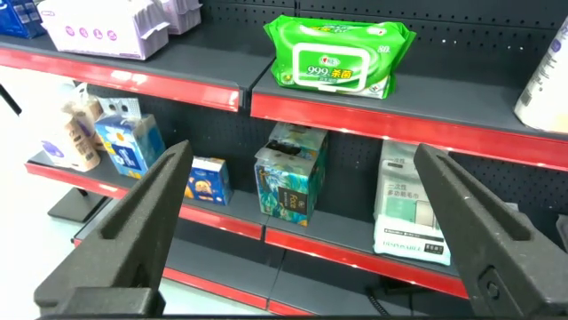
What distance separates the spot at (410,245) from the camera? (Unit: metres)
0.688 metres
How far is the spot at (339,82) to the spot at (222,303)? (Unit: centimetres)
90.8 centimetres
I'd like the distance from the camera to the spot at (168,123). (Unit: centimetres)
98.0 centimetres
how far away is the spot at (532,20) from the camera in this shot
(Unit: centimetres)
55.4 centimetres
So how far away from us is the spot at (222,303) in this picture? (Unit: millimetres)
1043 millimetres
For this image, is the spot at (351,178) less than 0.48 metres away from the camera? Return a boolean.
False
